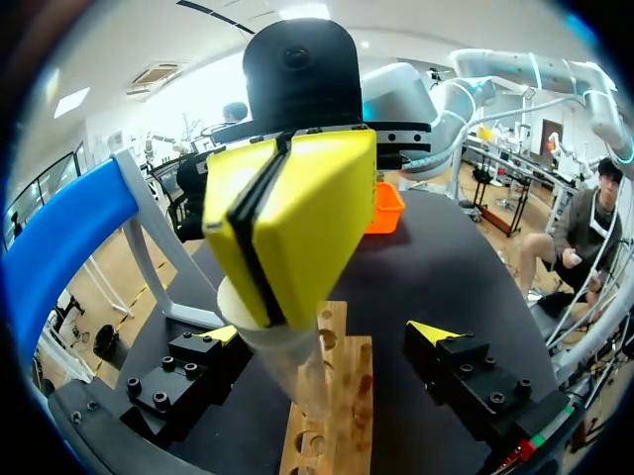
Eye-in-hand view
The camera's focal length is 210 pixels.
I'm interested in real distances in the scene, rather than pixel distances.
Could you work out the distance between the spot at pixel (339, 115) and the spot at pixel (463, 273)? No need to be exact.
14 in
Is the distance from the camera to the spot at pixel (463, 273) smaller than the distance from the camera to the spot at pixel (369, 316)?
no
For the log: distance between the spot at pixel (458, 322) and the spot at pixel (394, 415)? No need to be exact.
6 in
